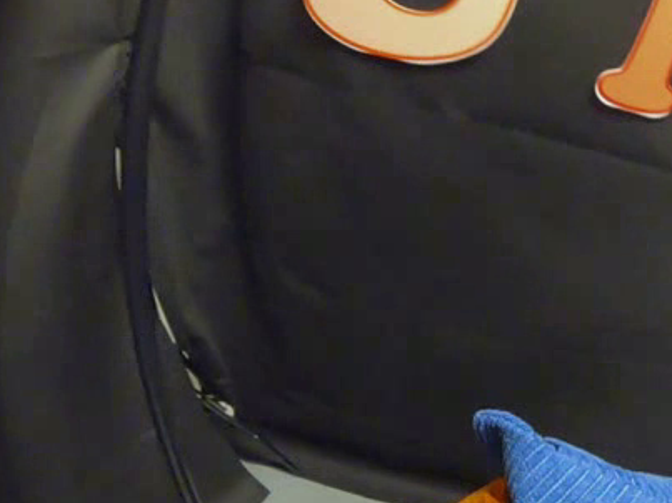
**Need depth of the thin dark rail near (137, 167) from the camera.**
28.7 centimetres

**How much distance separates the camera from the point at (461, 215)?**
71.0 centimetres

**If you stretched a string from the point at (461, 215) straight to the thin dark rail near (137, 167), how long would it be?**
51.1 centimetres

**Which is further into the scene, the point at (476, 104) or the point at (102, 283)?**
the point at (102, 283)

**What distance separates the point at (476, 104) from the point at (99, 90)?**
52.0 centimetres

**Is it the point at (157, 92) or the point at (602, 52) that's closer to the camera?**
the point at (602, 52)

